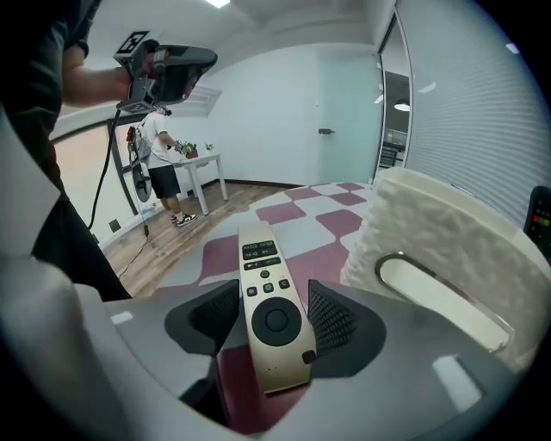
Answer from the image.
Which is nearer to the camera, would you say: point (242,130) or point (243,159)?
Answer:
It's point (242,130).
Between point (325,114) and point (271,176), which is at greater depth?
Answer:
Point (271,176) is further away.
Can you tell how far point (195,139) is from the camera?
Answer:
2.33 m from the camera.
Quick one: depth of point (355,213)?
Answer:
0.23 m or so.
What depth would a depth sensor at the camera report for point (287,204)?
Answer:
I'd estimate 0.27 m.
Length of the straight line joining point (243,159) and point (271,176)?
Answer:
Somewhere around 0.72 m.
